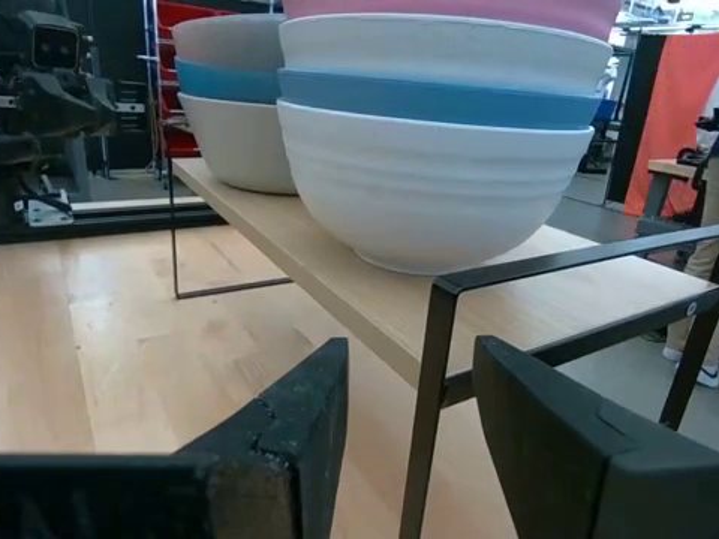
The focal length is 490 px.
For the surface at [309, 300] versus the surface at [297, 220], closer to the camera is the surface at [297, 220].
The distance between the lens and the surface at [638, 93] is 469.1 cm.
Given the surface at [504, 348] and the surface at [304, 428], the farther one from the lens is the surface at [504, 348].
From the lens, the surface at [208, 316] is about 48.4 cm away.
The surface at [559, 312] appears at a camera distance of 20.9 cm.
